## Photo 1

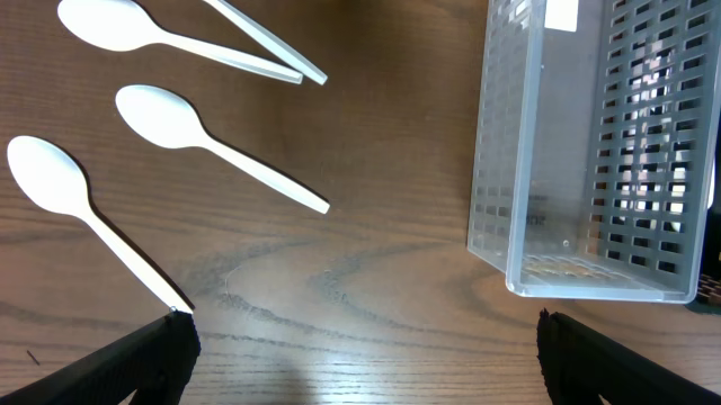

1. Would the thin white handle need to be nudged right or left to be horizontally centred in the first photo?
Right
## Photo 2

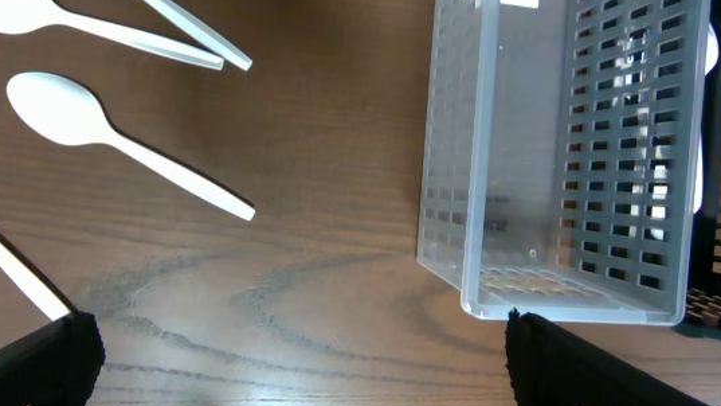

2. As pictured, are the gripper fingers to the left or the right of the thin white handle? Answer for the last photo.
Right
